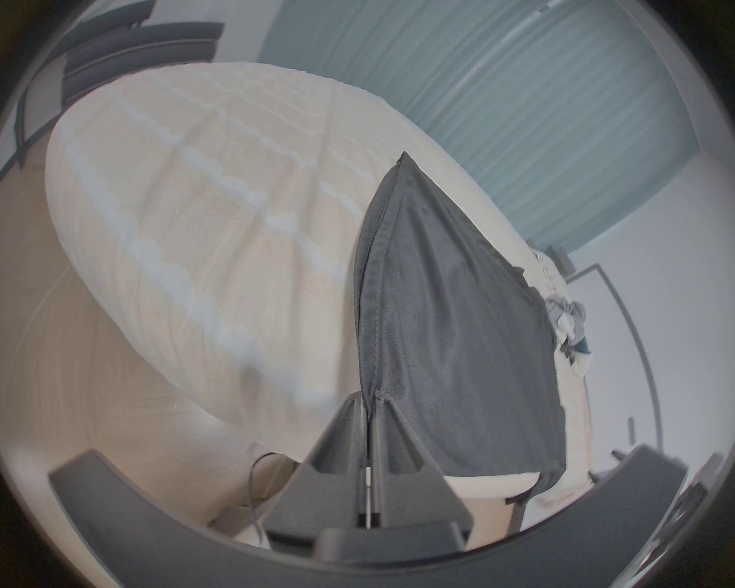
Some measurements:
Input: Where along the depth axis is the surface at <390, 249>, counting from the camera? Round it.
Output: Approximately 0.18 meters
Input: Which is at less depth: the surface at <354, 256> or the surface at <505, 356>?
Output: The surface at <354, 256>
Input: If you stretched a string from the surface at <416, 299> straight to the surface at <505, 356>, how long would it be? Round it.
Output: Approximately 0.17 meters
